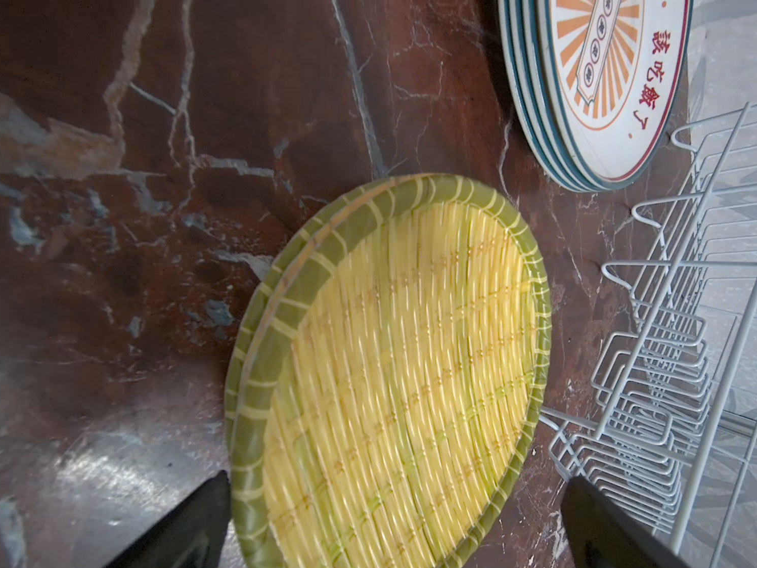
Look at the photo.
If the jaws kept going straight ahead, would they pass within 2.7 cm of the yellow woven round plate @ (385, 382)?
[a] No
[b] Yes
[b]
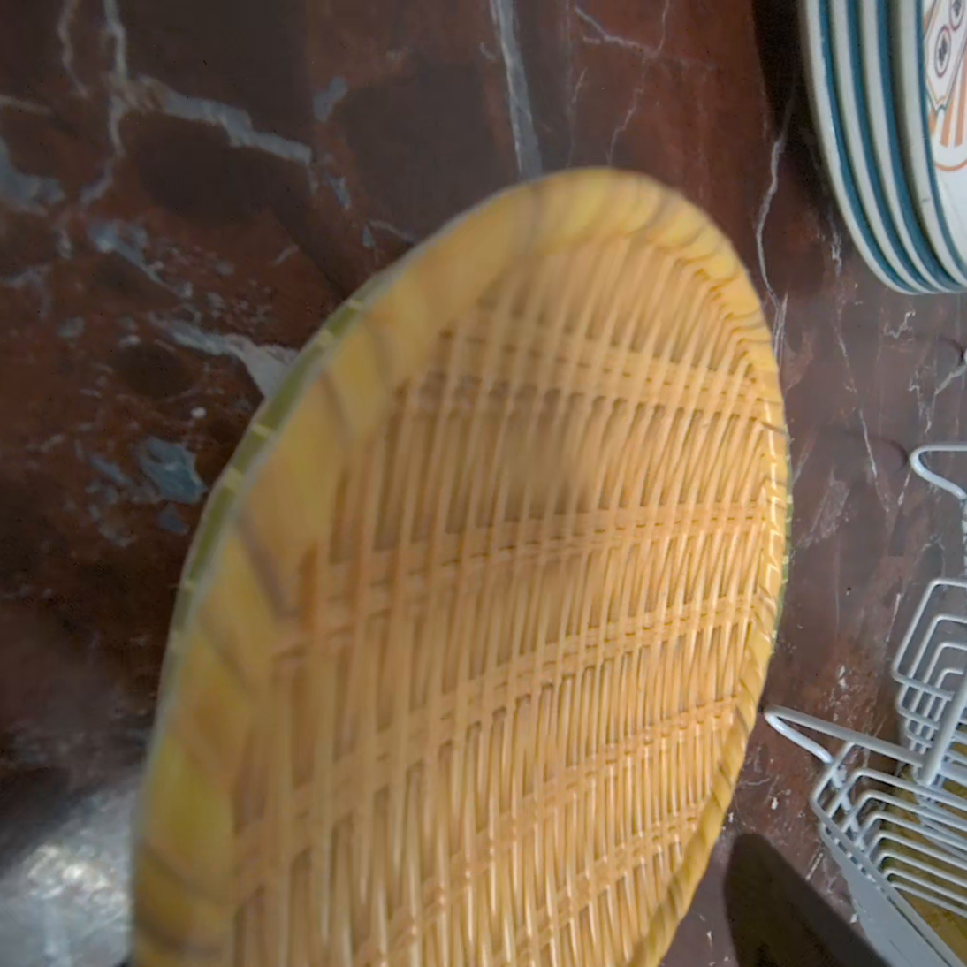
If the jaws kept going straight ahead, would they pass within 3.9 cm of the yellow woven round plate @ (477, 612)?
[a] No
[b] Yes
[b]
